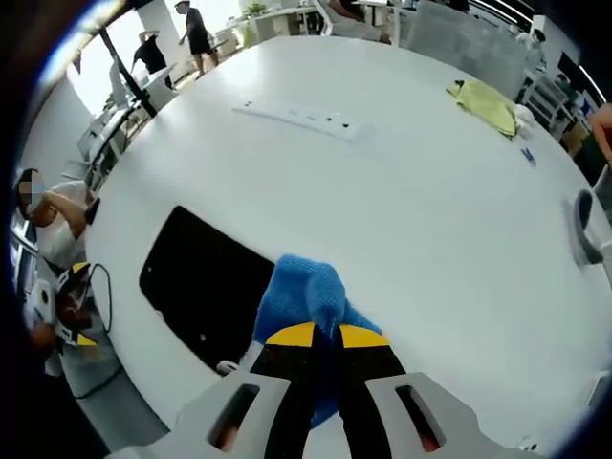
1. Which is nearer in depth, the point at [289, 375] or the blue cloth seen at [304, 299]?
the point at [289, 375]
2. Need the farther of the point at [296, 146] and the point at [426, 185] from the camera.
the point at [296, 146]
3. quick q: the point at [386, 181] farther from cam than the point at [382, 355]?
yes
